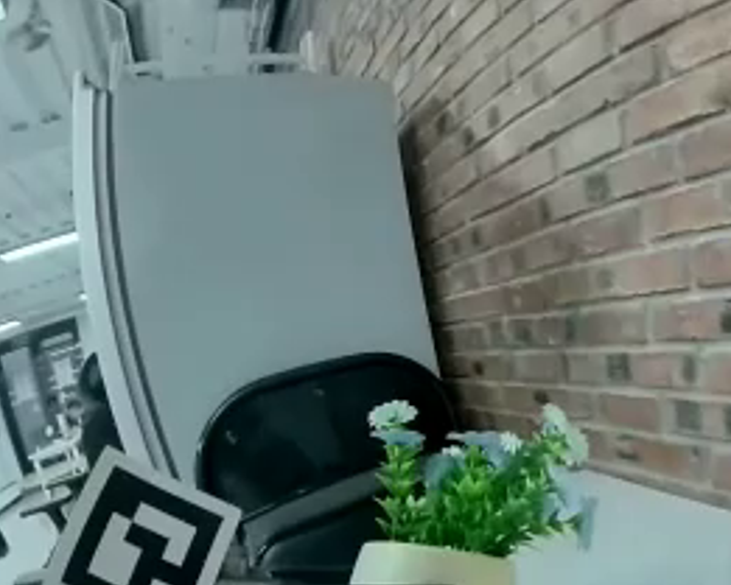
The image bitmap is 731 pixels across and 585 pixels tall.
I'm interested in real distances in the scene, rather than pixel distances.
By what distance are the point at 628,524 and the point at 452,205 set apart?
0.649 meters

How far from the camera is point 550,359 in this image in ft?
1.969

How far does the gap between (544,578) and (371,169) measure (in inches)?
29.09

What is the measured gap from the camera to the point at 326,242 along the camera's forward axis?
0.790m

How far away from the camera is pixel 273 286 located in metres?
0.750

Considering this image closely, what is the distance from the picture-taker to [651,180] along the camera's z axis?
1.327 ft

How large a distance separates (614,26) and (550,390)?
0.517 m

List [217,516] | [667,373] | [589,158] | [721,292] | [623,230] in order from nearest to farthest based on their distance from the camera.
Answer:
1. [217,516]
2. [721,292]
3. [667,373]
4. [623,230]
5. [589,158]

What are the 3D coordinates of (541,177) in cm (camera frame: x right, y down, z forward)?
(23.6, -17.4, 57.9)

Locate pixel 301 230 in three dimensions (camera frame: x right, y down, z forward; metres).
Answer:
(-0.109, -0.104, 0.780)

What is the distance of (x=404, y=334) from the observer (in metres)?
0.803

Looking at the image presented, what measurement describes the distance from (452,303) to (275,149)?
435 millimetres

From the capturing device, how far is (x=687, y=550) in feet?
0.894

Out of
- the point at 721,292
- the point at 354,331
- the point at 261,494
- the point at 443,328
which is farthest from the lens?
the point at 443,328

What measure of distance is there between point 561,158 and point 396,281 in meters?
0.378

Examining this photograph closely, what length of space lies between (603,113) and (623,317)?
0.845 ft

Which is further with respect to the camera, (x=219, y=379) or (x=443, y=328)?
(x=443, y=328)

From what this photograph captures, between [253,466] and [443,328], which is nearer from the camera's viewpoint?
[253,466]

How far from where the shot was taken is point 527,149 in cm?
60.3

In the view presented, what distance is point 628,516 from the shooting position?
37.4 cm

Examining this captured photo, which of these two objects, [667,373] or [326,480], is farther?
[326,480]

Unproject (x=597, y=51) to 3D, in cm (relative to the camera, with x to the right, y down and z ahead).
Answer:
(25.0, -31.6, 46.1)

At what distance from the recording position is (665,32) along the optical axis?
369 mm
